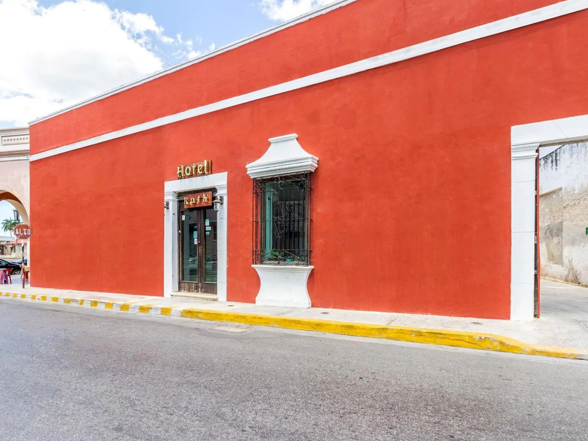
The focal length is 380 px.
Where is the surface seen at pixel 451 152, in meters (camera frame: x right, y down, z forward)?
(2.69, -1.17, 6.48)

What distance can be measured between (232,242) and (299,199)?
6.67 feet

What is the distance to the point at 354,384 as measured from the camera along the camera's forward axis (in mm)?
3737

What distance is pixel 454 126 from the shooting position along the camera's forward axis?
6481 millimetres

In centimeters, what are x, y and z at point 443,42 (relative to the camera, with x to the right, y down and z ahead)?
(261, -309, 660)

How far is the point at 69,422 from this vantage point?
3026 millimetres

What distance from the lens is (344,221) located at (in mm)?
7507

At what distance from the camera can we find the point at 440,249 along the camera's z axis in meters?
6.50

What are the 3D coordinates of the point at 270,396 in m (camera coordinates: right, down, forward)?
(-0.21, 1.59, 3.45)

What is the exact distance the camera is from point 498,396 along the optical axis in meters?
3.40

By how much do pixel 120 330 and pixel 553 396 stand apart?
6.10 metres

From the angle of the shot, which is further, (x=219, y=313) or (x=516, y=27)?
(x=219, y=313)

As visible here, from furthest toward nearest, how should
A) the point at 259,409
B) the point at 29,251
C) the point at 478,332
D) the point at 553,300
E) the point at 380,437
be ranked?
the point at 29,251 > the point at 553,300 > the point at 478,332 > the point at 259,409 > the point at 380,437

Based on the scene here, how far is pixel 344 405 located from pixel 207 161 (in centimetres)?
750

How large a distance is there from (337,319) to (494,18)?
18.5ft

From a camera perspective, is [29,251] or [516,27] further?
[29,251]

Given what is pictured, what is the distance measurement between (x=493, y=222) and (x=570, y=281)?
759 cm

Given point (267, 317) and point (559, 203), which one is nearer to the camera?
point (267, 317)

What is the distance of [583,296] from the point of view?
27.9 ft

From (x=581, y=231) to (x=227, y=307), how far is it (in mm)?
9920

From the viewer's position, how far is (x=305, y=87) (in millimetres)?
8101

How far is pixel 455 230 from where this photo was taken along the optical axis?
6.39 meters

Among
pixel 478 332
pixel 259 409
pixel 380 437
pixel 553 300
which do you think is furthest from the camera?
pixel 553 300
